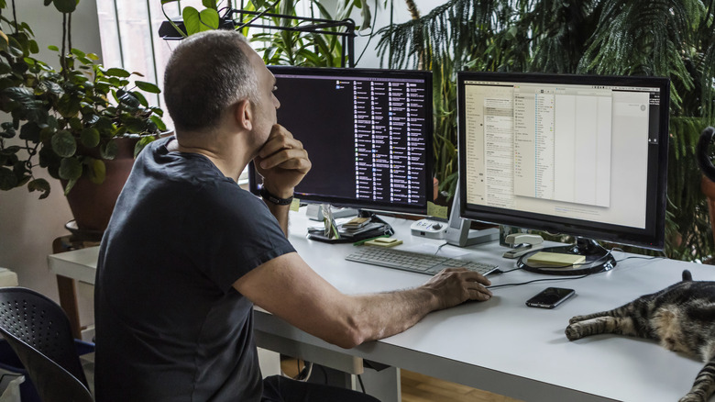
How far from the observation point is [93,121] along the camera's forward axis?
2236mm

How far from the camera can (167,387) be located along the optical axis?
4.20ft

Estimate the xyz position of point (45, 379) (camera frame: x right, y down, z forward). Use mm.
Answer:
(-524, 300, 1209)

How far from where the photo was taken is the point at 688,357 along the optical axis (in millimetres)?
1220

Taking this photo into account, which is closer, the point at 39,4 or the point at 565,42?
the point at 565,42

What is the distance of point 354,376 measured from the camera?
1856mm

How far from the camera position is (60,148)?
217 cm

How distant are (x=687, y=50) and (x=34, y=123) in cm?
191

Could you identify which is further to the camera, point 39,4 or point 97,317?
point 39,4

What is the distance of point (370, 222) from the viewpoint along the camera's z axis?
2.22 metres

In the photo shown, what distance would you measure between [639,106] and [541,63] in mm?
671

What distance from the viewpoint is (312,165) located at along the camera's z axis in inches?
82.6

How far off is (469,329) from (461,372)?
16cm

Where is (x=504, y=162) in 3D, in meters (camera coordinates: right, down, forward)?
(0.37, -0.09, 1.79)

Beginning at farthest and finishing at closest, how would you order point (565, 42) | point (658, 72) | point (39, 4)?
point (39, 4) → point (565, 42) → point (658, 72)

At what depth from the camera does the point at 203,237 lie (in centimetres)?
122

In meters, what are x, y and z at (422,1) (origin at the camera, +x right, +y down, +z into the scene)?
(0.31, -0.96, 3.45)

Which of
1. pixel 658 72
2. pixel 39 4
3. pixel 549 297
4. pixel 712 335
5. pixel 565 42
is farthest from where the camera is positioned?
pixel 39 4

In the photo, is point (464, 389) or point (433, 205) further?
point (464, 389)

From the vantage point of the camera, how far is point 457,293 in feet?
4.95

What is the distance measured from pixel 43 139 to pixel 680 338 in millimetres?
1870

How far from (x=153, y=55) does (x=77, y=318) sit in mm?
1225

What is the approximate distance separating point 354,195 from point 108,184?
2.88ft
